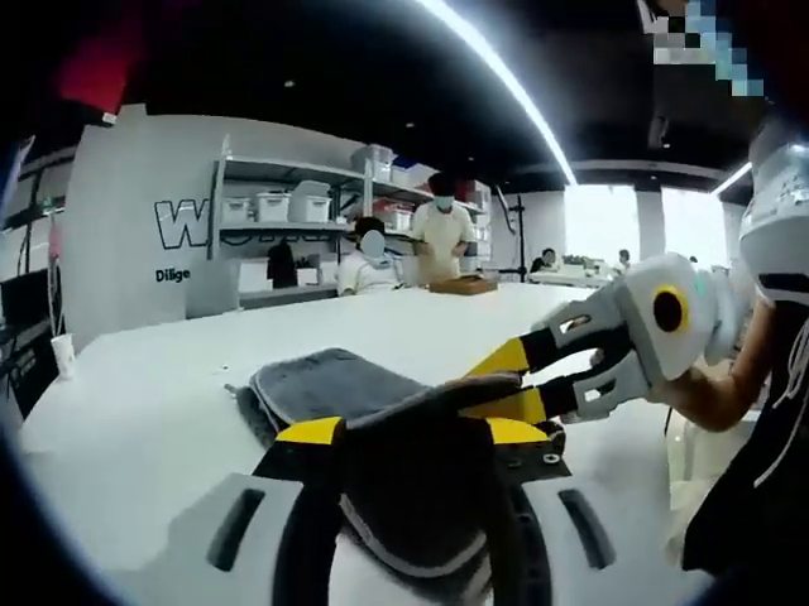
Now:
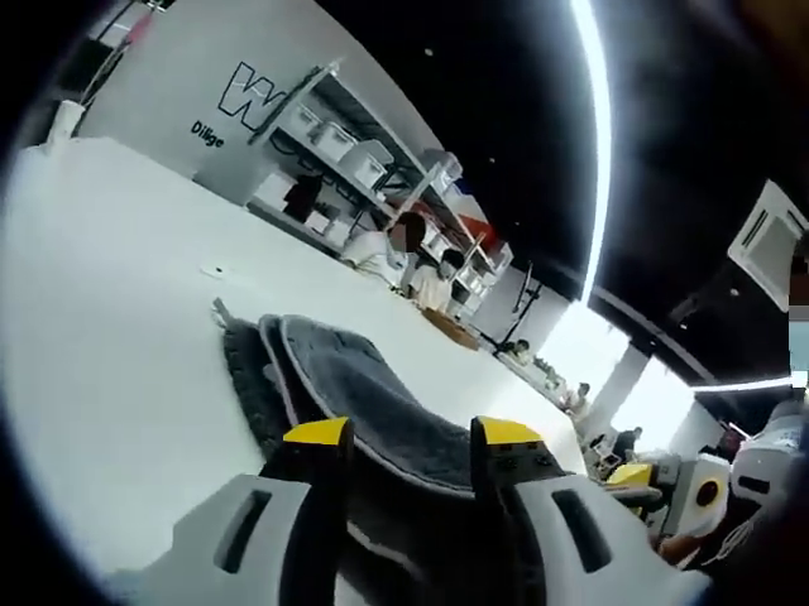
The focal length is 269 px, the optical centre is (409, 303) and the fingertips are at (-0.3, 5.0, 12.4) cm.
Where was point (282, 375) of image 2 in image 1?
[267, 409]
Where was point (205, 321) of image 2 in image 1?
[223, 402]
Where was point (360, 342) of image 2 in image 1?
[331, 353]
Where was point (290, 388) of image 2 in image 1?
[272, 416]
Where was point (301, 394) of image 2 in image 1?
[277, 418]
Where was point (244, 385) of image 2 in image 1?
[257, 426]
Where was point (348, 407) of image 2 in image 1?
[318, 411]
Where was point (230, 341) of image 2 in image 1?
[242, 404]
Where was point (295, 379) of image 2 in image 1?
[269, 408]
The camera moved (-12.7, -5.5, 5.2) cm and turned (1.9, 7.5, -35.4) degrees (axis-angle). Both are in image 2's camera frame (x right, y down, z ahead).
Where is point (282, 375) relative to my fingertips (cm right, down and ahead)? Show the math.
In image 1: (267, 409)
Lens distortion: too large to triangulate
Estimated depth ≈ 16.4 cm
Right of the camera ≈ -8.7 cm
Down from the camera ≈ 4.9 cm
Offset = (right, down, depth) - fingertips = (-8.7, 4.9, 16.4) - (-0.3, 5.0, 12.4) = (-8.4, -0.1, 4.0) cm
Between the fingers? no
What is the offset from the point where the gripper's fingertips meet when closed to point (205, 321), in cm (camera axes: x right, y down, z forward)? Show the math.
In image 1: (223, 402)
Lens distortion: too large to triangulate
Estimated depth ≈ 18.6 cm
Right of the camera ≈ -18.0 cm
Down from the camera ≈ 1.6 cm
Offset = (right, down, depth) - fingertips = (-18.0, 1.6, 18.6) - (-0.3, 5.0, 12.4) = (-17.7, -3.4, 6.2) cm
Between the fingers? no
